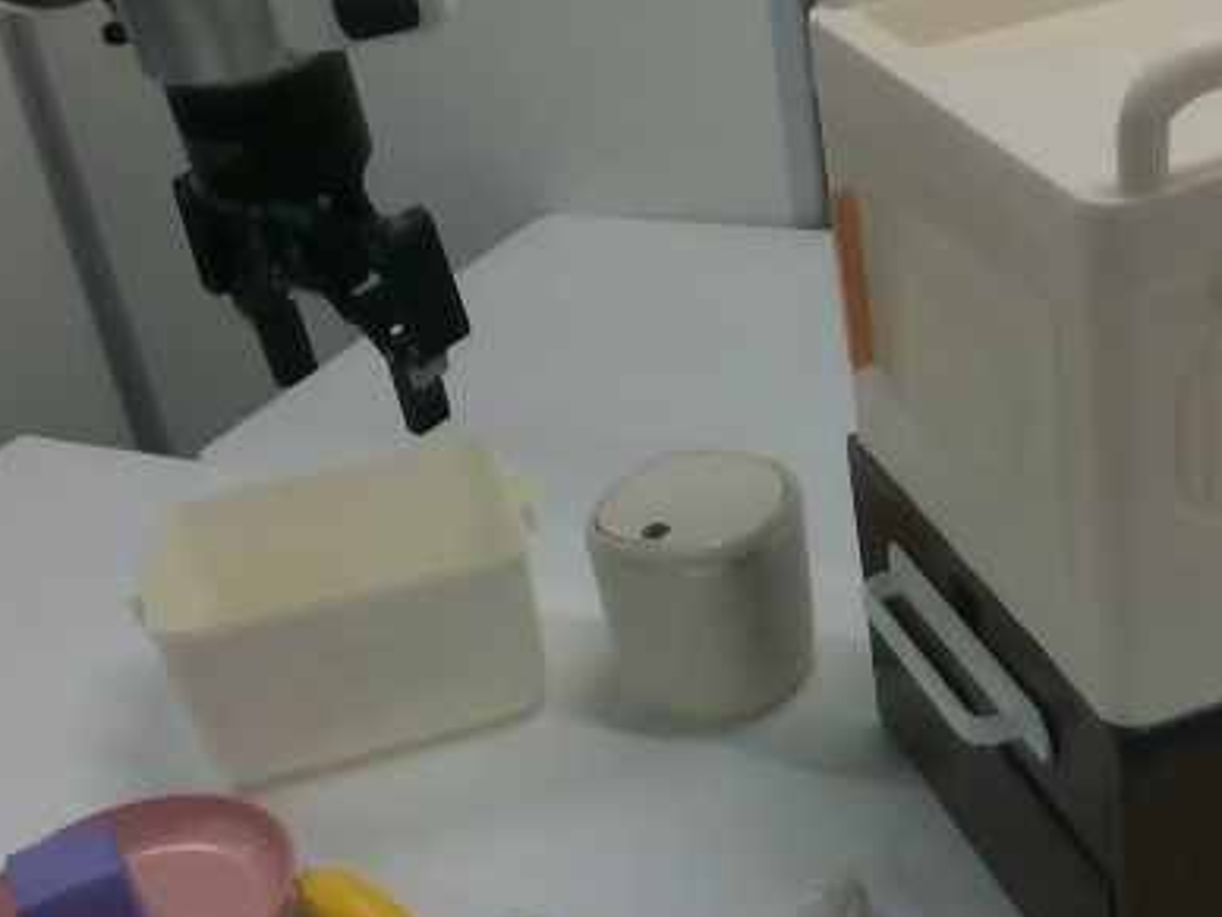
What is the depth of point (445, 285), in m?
0.804
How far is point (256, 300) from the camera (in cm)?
86.6
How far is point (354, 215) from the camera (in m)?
0.801
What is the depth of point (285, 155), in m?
0.770
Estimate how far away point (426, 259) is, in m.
0.795
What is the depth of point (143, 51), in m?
0.748
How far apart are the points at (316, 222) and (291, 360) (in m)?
0.112
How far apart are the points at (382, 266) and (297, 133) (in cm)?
6.1
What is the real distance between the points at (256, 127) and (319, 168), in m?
0.030
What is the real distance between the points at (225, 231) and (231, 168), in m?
0.098
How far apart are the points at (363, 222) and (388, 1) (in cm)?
9.3
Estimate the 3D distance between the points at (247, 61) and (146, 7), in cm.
4.1
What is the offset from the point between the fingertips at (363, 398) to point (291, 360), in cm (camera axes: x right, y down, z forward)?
-3.7, -2.0, 1.6
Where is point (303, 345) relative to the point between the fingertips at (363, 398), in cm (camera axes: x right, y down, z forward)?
-3.2, -2.8, 1.9
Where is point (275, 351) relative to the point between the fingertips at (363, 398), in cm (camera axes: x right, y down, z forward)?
-4.2, -2.3, 0.7
